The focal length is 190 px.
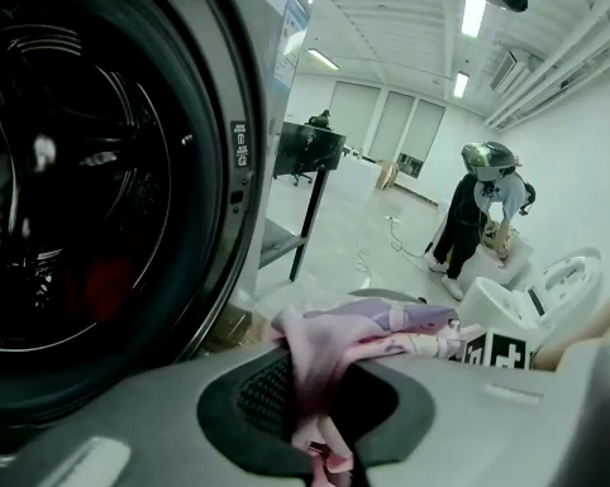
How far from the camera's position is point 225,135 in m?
0.175

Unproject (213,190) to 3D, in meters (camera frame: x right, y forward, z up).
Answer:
(-0.103, 0.199, 0.059)

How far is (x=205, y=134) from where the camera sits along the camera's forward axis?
15.5 cm

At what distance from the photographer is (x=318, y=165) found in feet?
2.166

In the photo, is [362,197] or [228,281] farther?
[362,197]

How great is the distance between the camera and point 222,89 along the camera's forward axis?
0.139m

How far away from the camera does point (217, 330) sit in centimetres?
33.3

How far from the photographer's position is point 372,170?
9.089 ft

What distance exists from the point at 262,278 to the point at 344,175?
2.396 meters

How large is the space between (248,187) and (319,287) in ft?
3.388

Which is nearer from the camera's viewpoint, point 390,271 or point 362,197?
point 390,271

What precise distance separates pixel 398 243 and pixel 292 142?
1.887 meters

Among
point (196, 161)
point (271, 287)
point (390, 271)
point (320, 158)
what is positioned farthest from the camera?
point (390, 271)

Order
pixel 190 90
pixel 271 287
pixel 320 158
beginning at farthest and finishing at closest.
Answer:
1. pixel 271 287
2. pixel 320 158
3. pixel 190 90

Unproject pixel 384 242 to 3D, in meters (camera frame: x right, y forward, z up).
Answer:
(0.853, 1.967, 0.014)

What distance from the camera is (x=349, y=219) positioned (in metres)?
2.250

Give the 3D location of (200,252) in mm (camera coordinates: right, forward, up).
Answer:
(-133, 227, -11)

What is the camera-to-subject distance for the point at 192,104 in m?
0.128

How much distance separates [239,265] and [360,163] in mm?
2945

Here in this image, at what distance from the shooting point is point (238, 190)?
23.4 cm

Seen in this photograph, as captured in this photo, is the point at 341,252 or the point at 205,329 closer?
the point at 205,329

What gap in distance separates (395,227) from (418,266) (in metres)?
0.820

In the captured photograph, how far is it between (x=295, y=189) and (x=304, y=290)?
74.49 inches
